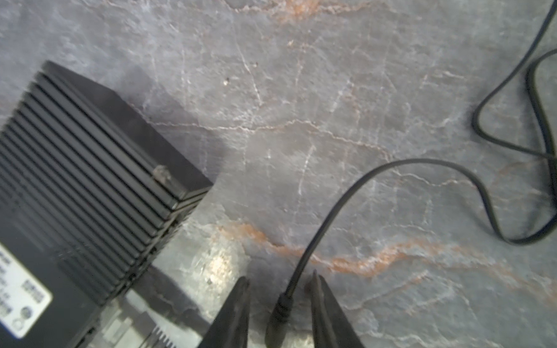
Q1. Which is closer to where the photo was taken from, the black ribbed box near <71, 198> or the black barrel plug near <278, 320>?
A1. The black ribbed box

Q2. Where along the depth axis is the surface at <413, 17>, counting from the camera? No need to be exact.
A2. 9cm

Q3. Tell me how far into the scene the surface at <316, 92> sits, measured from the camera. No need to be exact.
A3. 10cm

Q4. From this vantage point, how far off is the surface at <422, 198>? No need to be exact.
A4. 9cm

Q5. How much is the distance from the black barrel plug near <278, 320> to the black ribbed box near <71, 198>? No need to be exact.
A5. 9cm

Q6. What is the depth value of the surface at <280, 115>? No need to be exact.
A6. 10cm

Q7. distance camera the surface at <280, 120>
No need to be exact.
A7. 10cm

